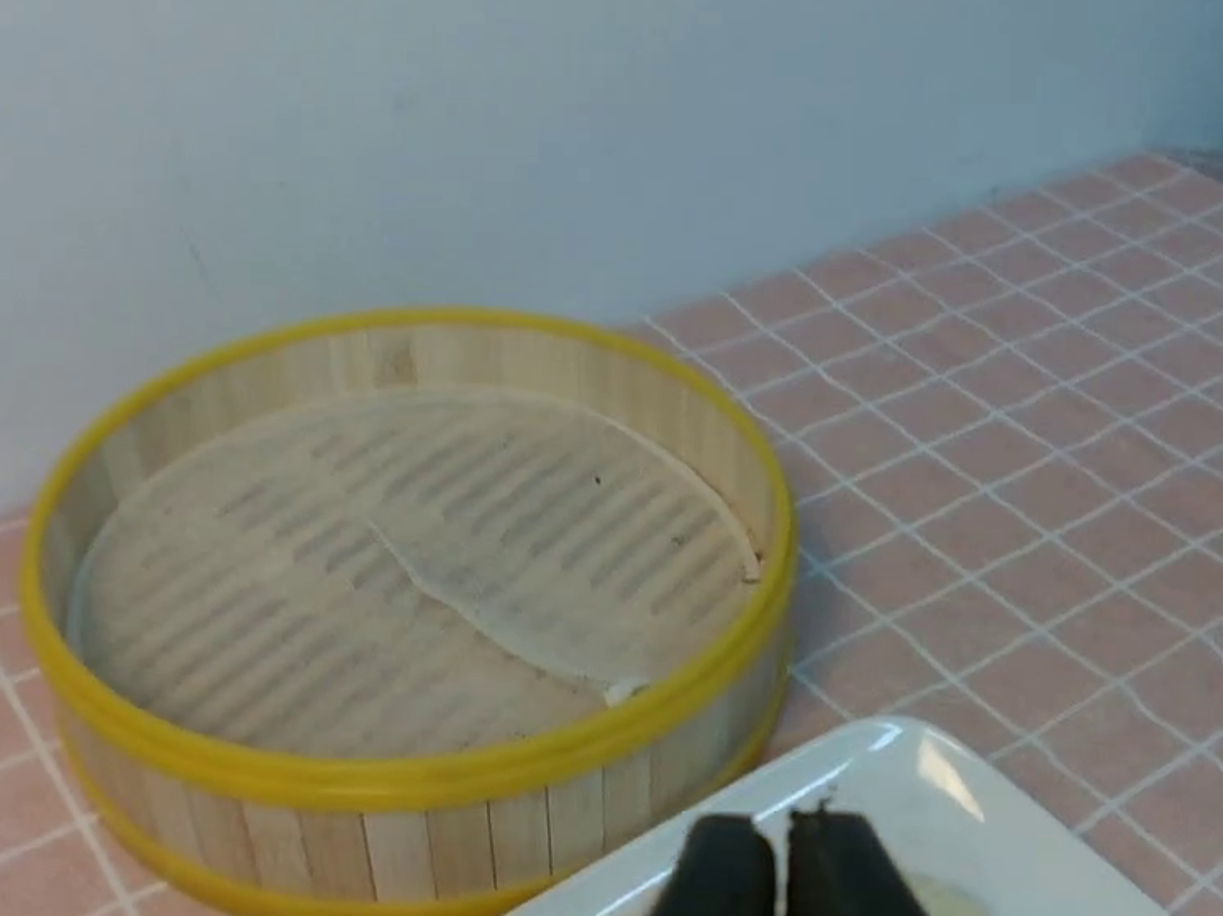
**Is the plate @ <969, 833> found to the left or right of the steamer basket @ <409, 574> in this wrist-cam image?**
right

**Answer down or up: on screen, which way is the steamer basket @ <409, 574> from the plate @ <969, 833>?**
up

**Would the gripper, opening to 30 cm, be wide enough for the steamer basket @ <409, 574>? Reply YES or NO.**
YES.

